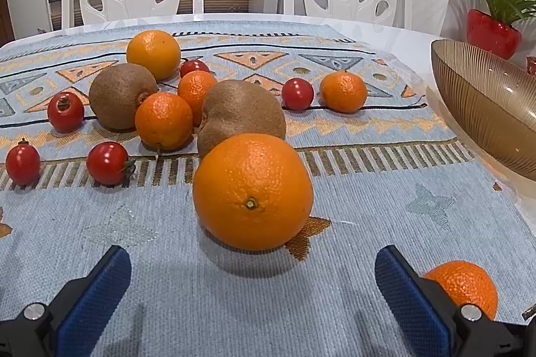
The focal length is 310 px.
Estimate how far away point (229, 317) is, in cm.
12.8
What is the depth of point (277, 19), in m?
0.531
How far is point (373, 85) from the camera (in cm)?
31.2
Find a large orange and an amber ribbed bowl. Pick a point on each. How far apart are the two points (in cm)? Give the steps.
Large orange: at (251, 184), depth ≈ 12.6 cm
Amber ribbed bowl: at (489, 102), depth ≈ 19.5 cm
Difference across the image ≈ 21.0 cm
Depth difference = 19.5 − 12.6 = 6.9 cm
Total distance = √(difference across the image² + depth difference²) = √(21.0² + 6.9²) = 22.1 cm
